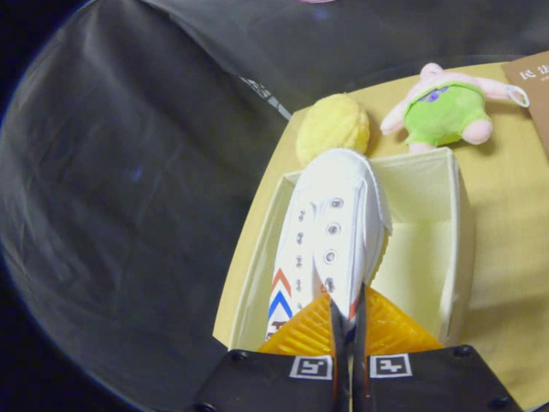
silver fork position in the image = not in this picture
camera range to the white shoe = 14 cm
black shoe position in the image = can't see any black shoe
